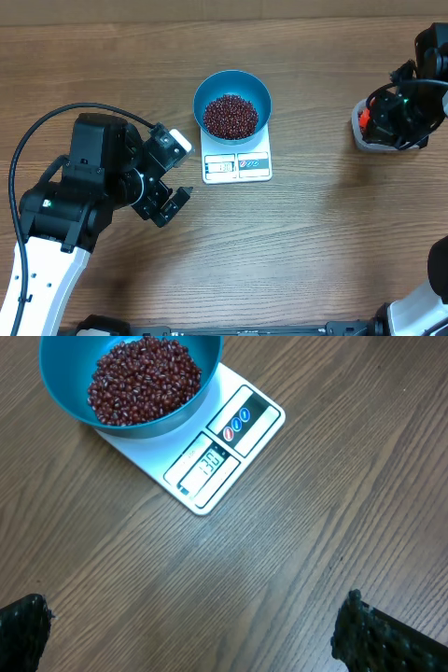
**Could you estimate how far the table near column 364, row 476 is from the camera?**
About 345 mm.

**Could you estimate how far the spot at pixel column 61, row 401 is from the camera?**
About 255 mm.

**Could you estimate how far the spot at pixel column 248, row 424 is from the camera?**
About 337 mm.

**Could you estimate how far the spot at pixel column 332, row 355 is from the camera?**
About 376 mm.

